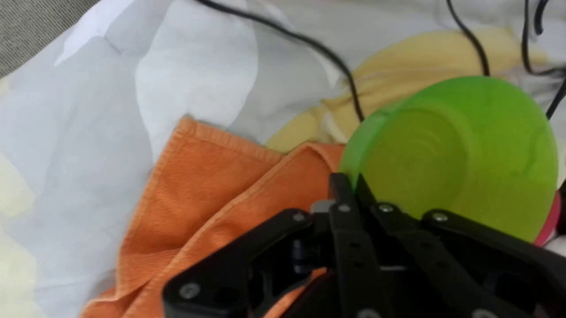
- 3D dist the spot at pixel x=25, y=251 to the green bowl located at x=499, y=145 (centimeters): 35.1
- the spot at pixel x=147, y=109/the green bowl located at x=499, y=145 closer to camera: green bowl located at x=499, y=145
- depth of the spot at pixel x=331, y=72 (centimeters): 29.6
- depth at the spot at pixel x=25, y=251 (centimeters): 26.5
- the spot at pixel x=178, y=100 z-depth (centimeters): 26.8
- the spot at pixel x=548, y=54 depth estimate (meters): 0.347
